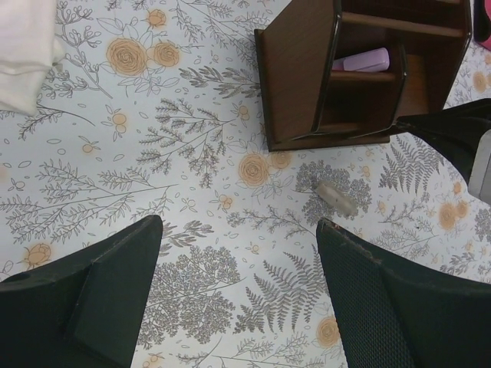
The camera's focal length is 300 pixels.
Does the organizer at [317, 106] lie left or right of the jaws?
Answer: right
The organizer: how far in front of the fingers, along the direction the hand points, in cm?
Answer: 15.2 centimetres
